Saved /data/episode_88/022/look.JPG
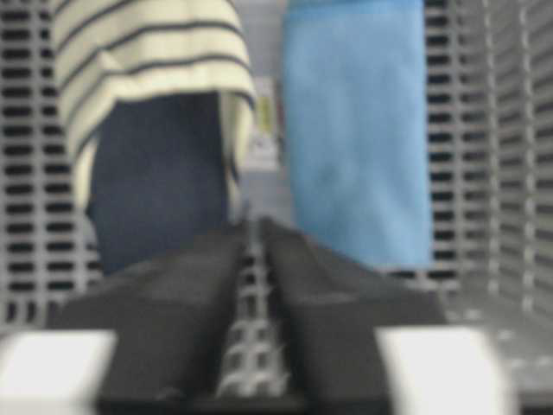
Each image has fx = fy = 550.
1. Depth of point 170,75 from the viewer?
25.6cm
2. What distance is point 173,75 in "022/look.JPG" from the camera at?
25.6cm
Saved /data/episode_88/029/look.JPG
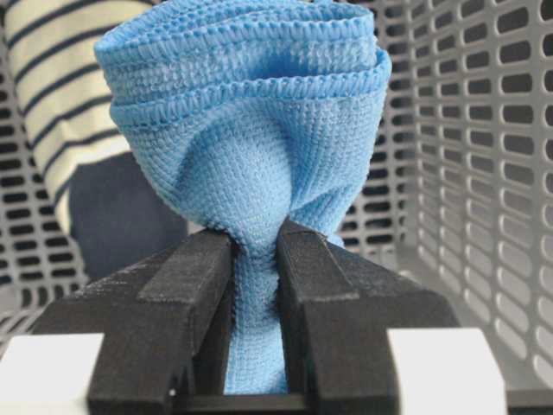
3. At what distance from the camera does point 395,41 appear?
41.7cm
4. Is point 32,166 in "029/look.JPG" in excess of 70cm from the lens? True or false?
False
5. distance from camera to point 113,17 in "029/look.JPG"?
34.5cm
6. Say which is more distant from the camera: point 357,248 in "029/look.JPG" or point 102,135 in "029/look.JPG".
Point 357,248 in "029/look.JPG"
